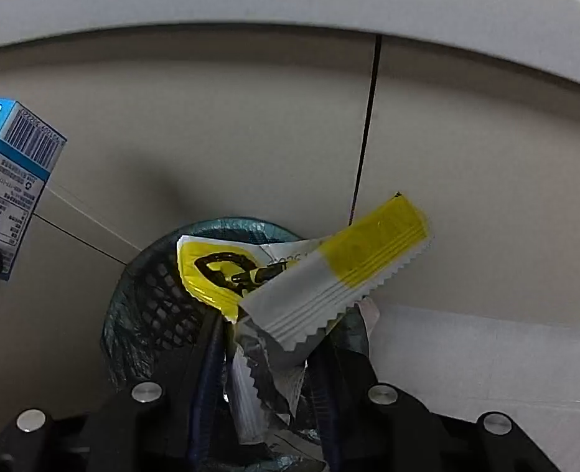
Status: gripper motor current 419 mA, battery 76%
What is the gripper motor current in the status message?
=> 419 mA
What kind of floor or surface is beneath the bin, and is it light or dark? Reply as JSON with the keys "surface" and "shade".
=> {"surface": "tiled floor", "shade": "light"}
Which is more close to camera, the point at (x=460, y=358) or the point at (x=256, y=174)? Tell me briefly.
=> The point at (x=256, y=174) is nearer.
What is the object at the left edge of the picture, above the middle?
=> A blue and white printed carton
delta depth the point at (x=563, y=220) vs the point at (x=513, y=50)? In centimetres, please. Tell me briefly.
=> About 13.8 cm.
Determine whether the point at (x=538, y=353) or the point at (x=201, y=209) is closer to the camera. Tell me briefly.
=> The point at (x=201, y=209) is nearer the lens.
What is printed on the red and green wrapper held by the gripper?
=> The wrapper in the gripper is yellow and white or silver, not red and green.
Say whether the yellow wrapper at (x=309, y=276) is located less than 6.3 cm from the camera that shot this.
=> Nope
